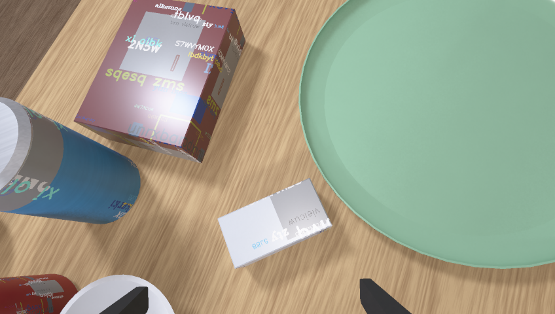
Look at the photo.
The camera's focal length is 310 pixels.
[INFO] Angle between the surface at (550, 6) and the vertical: 68°
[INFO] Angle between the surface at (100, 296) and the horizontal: 56°
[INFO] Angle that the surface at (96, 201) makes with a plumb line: 0°
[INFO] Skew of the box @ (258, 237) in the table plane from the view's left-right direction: 23°
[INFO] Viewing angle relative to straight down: 19°
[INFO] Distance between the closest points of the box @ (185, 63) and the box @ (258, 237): 6.0 cm
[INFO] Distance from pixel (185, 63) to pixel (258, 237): 15.8 cm
